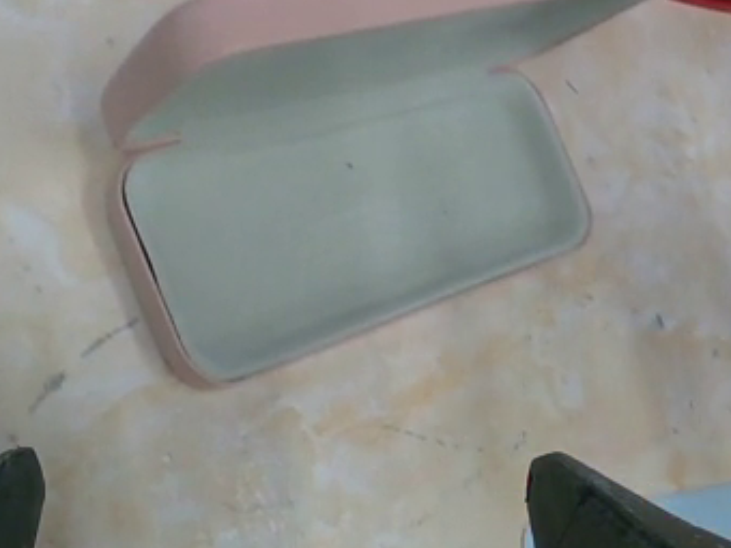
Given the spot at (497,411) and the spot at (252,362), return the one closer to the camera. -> The spot at (252,362)
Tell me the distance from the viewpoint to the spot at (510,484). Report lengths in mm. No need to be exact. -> Approximately 275 mm
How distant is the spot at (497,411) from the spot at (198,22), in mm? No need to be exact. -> Approximately 165 mm
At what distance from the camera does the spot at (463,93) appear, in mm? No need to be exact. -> Approximately 313 mm
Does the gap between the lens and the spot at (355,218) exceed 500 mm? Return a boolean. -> False
